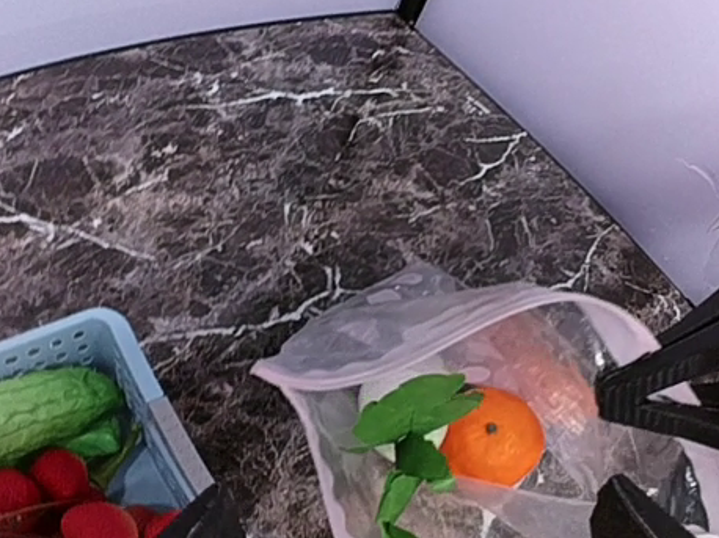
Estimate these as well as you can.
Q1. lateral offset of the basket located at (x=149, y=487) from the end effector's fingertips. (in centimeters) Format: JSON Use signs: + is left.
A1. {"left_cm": 16.6}

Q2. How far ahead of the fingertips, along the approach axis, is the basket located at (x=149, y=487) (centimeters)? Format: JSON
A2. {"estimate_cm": 13.2}

